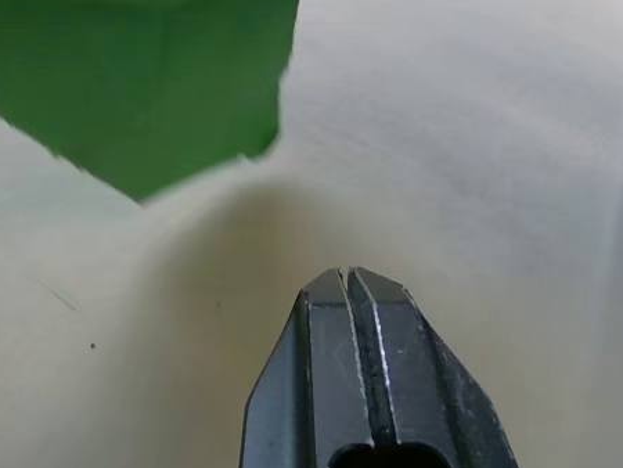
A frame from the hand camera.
Distance of the spot at (463, 101) relative to the spot at (382, 155)?
Options: 9 centimeters | 5 centimeters | 25 centimeters | 15 centimeters
Answer: 9 centimeters
The spot at (615, 321) is how far from the camera?
Options: 233 centimeters | 23 centimeters | 50 centimeters | 108 centimeters
Answer: 23 centimeters
Of the spot at (303, 215) and the spot at (382, 155), which has the smaller depth?
Options: the spot at (303, 215) | the spot at (382, 155)
Answer: the spot at (303, 215)
is the camera less than 20 centimeters away from the spot at (463, 101)
Options: Yes | No
Answer: No
What's the depth of the spot at (292, 187) in this frame?
Options: 11 centimeters | 23 centimeters
Answer: 23 centimeters
distance from camera to the spot at (591, 208)?
Options: 18 centimeters | 28 centimeters
Answer: 28 centimeters
